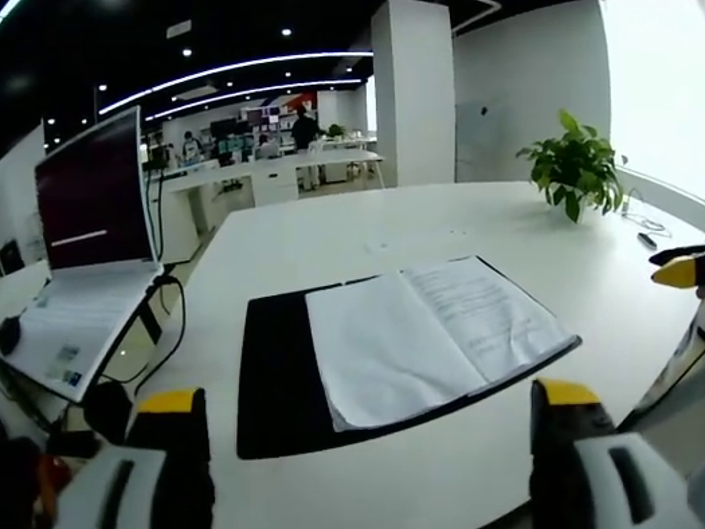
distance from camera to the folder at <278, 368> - 36 cm
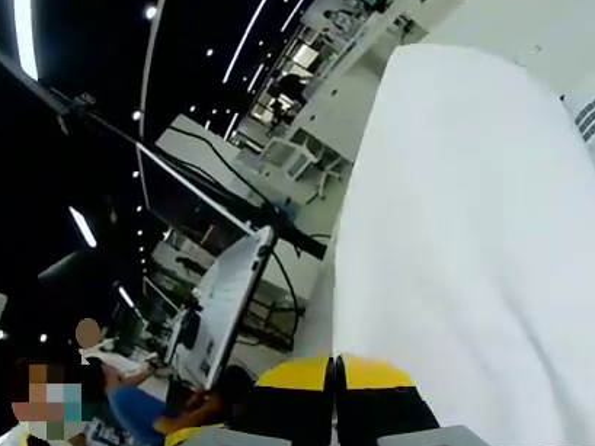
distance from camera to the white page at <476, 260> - 24 cm
